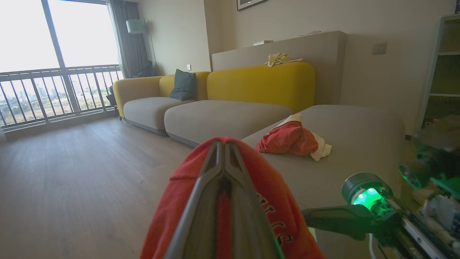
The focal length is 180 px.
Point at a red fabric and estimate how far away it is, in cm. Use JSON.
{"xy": [289, 137], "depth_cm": 52.5}
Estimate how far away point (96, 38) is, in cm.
297.1
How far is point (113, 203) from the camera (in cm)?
96.2
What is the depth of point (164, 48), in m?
3.04
